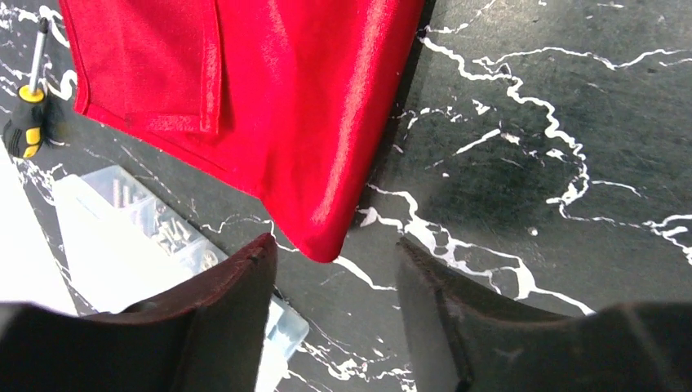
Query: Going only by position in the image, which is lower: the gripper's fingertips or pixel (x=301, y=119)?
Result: The gripper's fingertips
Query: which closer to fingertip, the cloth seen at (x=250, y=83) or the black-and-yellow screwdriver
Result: The cloth
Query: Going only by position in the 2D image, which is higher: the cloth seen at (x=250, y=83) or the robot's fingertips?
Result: The cloth seen at (x=250, y=83)
